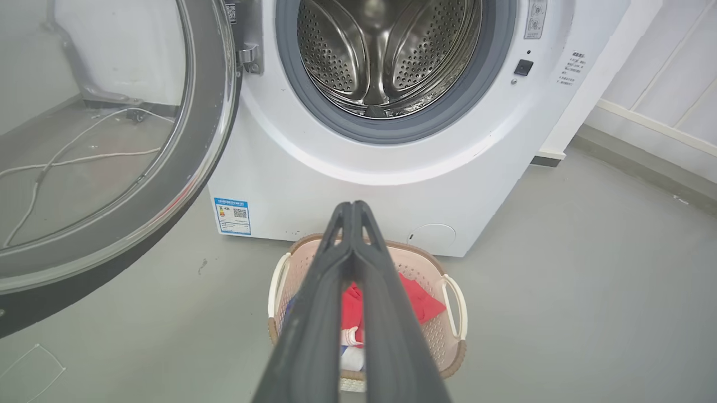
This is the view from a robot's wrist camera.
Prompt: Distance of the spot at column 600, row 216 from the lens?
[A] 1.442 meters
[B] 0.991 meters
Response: B

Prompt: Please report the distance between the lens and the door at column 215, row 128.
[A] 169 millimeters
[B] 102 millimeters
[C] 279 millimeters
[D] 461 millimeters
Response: C

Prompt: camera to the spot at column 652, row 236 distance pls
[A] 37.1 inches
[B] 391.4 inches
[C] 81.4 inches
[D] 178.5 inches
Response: A

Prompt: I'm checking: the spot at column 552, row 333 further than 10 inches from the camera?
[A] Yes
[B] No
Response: A

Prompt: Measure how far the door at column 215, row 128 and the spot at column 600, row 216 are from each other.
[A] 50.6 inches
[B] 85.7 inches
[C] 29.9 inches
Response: A

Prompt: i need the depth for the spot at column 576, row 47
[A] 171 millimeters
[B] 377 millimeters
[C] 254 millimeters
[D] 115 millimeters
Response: B

